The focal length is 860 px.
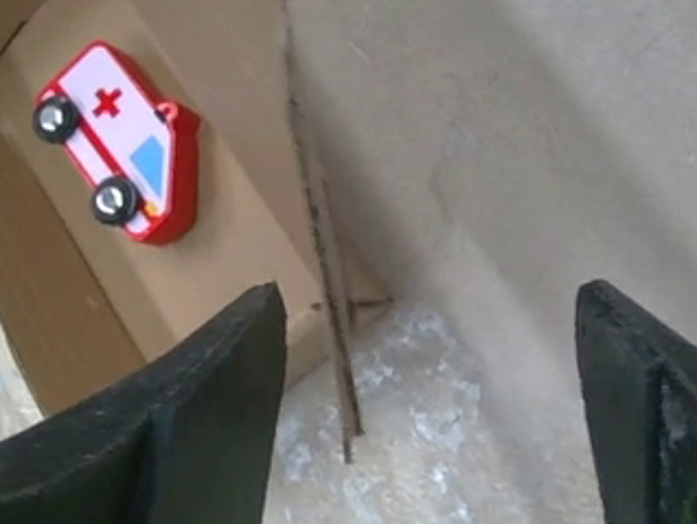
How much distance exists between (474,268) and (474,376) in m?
0.03

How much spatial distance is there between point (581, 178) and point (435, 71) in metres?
0.06

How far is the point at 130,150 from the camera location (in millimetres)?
294

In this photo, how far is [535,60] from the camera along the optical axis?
253mm

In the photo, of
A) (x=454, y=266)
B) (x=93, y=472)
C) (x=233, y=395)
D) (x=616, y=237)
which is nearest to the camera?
(x=93, y=472)

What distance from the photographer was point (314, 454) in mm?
285

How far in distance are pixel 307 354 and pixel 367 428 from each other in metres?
0.03

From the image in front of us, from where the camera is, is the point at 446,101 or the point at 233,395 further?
the point at 446,101

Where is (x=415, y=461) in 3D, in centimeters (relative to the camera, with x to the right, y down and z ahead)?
(2.1, 6.1, 26.9)

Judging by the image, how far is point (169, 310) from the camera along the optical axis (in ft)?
1.01

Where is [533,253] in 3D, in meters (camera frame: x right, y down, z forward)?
(0.055, -0.003, 0.253)

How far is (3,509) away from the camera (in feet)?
0.20

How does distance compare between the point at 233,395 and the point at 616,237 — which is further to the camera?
the point at 616,237

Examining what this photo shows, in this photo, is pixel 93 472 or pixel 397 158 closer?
pixel 93 472

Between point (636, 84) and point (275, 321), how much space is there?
0.15 metres

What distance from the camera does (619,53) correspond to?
0.24 metres

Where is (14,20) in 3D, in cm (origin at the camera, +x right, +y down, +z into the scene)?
(-12.6, -9.2, 33.3)

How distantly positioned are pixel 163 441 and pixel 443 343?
0.18m

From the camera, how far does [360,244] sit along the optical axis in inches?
10.94

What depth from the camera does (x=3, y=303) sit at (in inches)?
11.41

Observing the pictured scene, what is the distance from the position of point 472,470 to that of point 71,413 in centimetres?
18.3

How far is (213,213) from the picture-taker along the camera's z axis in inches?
11.86

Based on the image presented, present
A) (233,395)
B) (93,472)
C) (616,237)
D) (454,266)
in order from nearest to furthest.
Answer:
(93,472)
(233,395)
(616,237)
(454,266)
